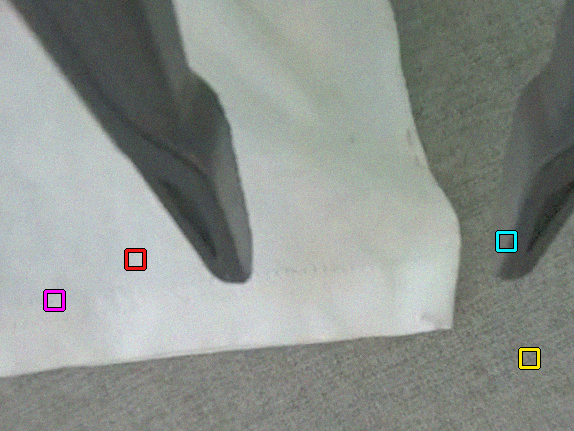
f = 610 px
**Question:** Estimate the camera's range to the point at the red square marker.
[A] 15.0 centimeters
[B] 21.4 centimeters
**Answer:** [A]

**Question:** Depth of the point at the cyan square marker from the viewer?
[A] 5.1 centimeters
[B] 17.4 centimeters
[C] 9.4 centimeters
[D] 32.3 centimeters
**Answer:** [C]

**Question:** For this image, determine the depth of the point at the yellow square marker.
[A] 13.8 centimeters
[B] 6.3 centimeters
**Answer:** [A]

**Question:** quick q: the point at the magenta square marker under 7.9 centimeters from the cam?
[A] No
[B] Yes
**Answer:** [A]

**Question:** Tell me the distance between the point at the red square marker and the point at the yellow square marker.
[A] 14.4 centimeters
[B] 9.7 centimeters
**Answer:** [B]

